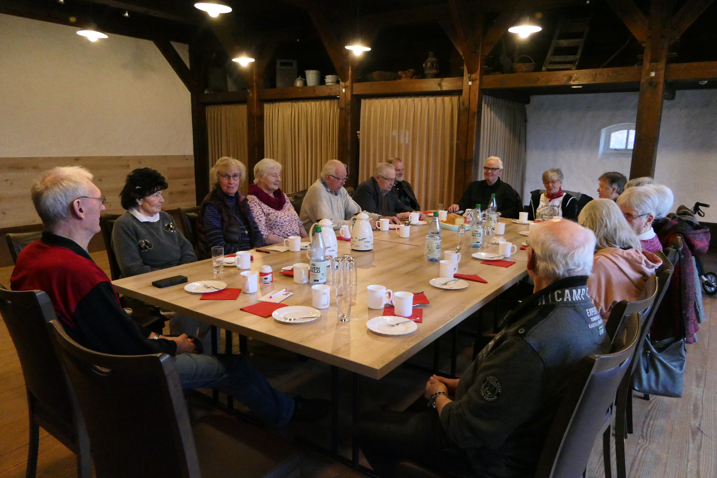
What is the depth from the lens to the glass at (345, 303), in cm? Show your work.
Opposite edges: (344, 284), (343, 321)
True span parallel to the image plane ≈ 15.0 cm
Span in the image = √((344 - 343)² + (321 - 284)²) = 37 px
Focal length ≈ 480 px
Distance = focal length × true span / span in the image = 480 × 15.0 / 37 = 194.6 cm
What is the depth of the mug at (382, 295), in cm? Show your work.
Opposite edges: (367, 297), (393, 297)
True span parallel to the image plane ≈ 11.2 cm
Span in the image = 393 - 367 = 26 px
Distance = focal length × true span / span in the image = 480 × 11.2 / 26 = 206.8 cm
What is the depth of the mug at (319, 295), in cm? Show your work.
Opposite edges: (321, 284), (321, 309)
True span parallel to the image plane ≈ 10.6 cm
Span in the image = 309 - 284 = 25 px
Distance = focal length × true span / span in the image = 480 × 10.6 / 25 = 203.5 cm
